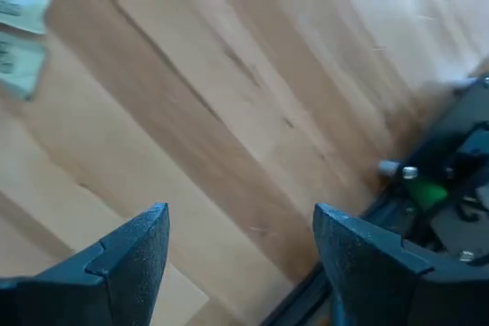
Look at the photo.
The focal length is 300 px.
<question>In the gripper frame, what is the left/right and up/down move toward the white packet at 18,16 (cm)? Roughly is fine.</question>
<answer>12 cm to the left and 8 cm up</answer>
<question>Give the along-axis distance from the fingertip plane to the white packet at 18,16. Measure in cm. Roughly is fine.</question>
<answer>9 cm</answer>
